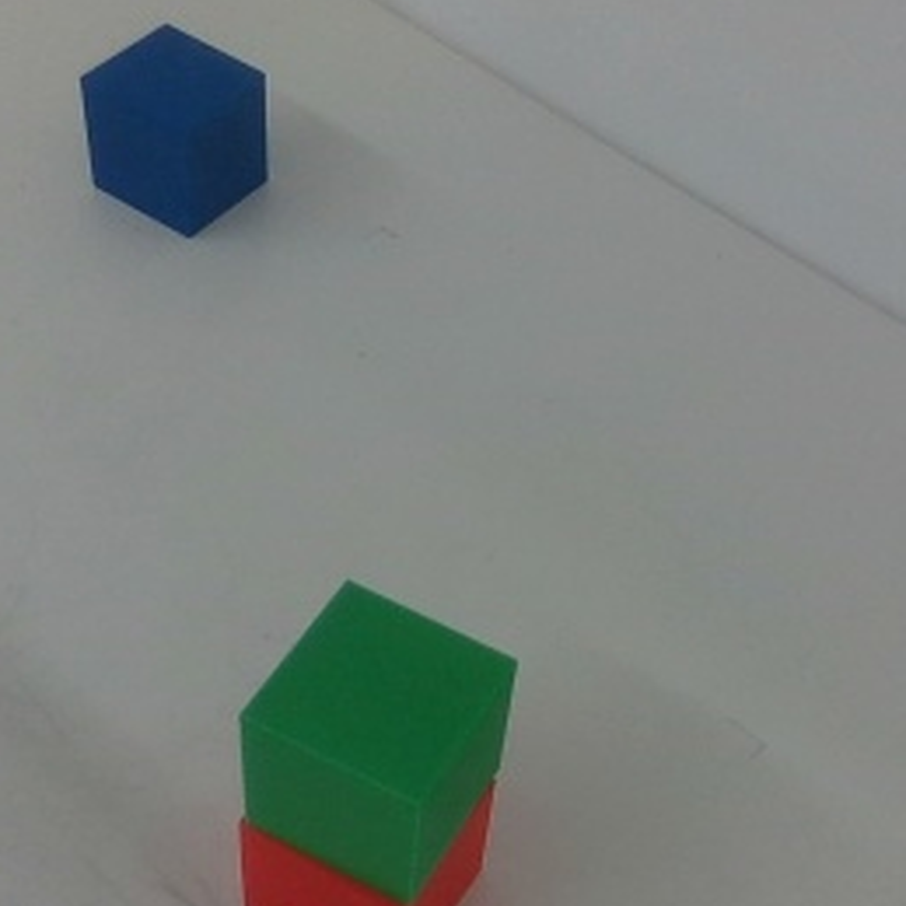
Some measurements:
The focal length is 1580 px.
1. In a depth image where larger numbers mean farther from the camera, which would have the smaller value, the blue cube @ (173, 96) or the green cube @ (376, 715)?
the green cube
2. Of the blue cube @ (173, 96) and the green cube @ (376, 715), how many sit further right in the photo than the green cube @ (376, 715): none or one?
none
3. If the picture were rotated 90 degrees clockwise, would the green cube @ (376, 715) appear above or below the blue cube @ (173, 96)?
below
4. Taking the top-left corner as the origin, which would have the minimum y pixel coordinate, the blue cube @ (173, 96) or the green cube @ (376, 715)?
the blue cube
